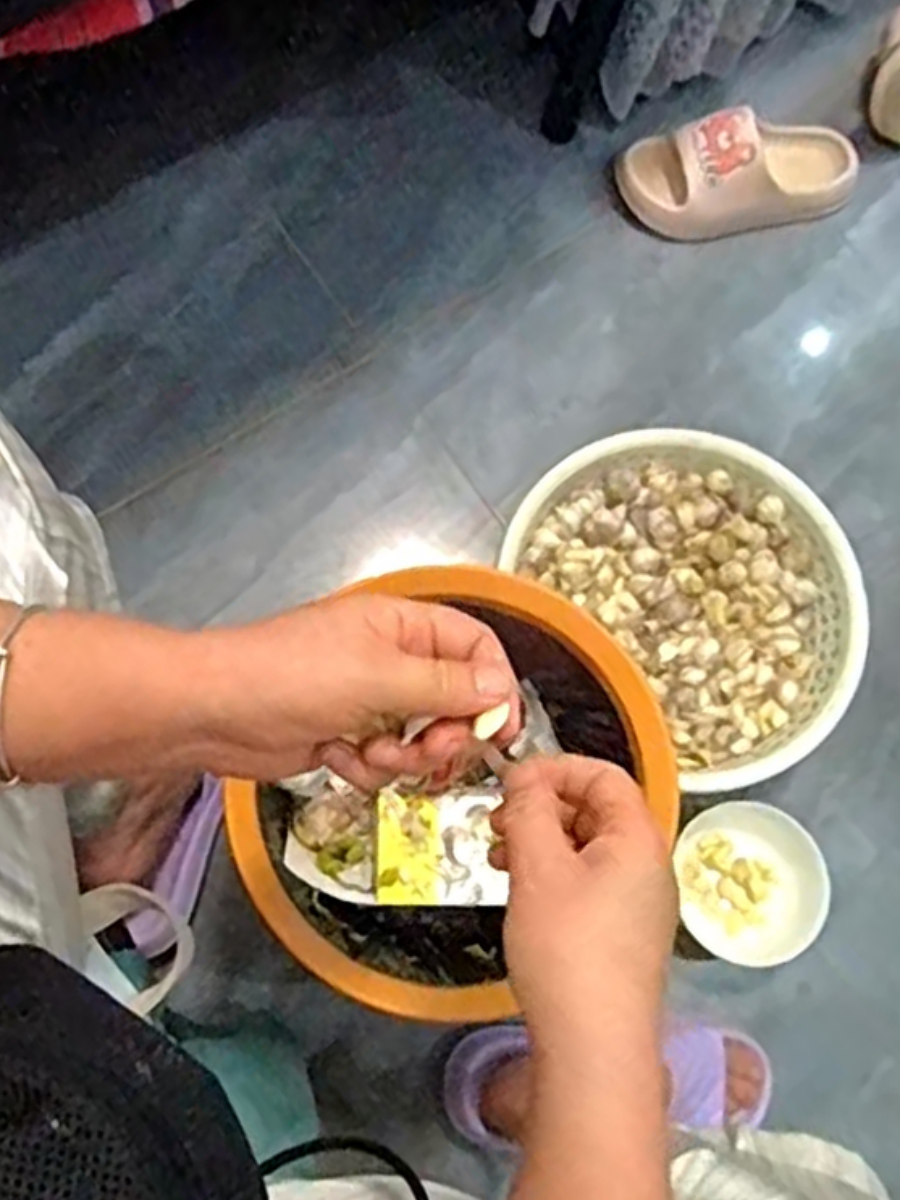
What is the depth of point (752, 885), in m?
0.788
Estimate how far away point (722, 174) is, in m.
0.954
